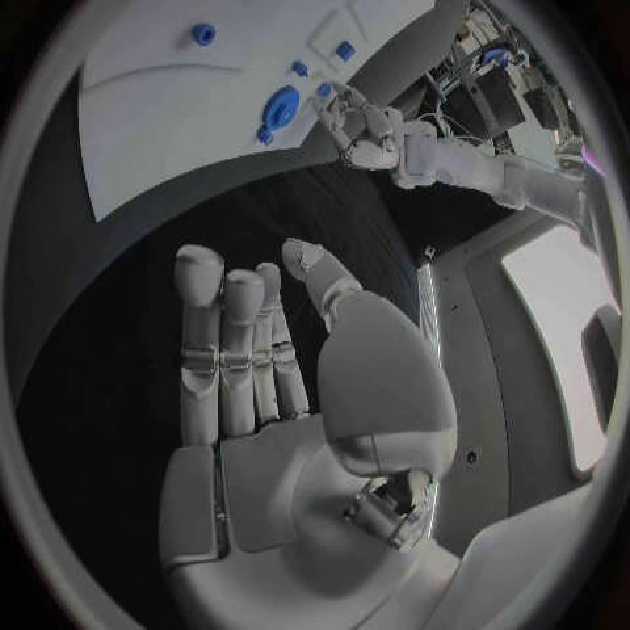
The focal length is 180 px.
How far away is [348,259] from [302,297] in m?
0.560

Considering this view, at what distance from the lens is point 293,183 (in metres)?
1.025

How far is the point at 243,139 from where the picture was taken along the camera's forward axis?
196 millimetres

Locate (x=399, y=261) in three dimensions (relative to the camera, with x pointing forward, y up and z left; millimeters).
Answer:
(2027, 536, -1127)

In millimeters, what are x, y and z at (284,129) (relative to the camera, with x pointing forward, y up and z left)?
(243, 260, 46)

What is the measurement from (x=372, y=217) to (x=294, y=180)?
1.067 meters

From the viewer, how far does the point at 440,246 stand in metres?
2.305

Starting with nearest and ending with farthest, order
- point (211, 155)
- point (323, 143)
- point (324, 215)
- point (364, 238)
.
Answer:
point (211, 155) → point (323, 143) → point (324, 215) → point (364, 238)

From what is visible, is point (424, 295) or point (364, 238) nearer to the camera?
point (364, 238)

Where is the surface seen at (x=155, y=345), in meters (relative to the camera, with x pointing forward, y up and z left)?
(0.398, -0.073, 0.456)

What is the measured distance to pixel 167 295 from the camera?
1.420 ft

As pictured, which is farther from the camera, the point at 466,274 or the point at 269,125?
the point at 466,274

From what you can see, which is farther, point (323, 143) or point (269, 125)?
point (323, 143)

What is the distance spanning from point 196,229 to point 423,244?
300.7 cm

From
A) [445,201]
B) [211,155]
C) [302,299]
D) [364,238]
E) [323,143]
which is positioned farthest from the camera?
[445,201]

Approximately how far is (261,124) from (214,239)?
0.523 m

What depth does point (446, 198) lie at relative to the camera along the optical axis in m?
1.883

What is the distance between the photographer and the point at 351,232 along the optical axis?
4.412 ft

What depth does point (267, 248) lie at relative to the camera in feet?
2.552

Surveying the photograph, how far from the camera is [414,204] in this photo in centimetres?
214.2

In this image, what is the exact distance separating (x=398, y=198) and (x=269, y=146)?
2614 millimetres

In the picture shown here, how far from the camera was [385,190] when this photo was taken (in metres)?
2.175

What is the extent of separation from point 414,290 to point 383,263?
88.1cm
